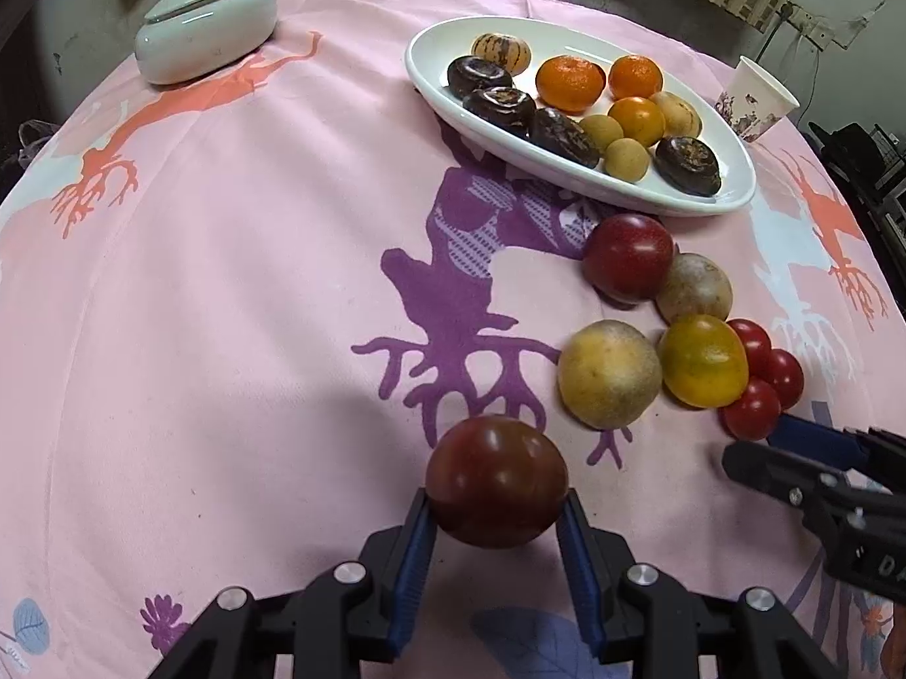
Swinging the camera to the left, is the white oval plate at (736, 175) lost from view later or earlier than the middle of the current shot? earlier
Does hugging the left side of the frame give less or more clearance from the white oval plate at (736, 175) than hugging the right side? more
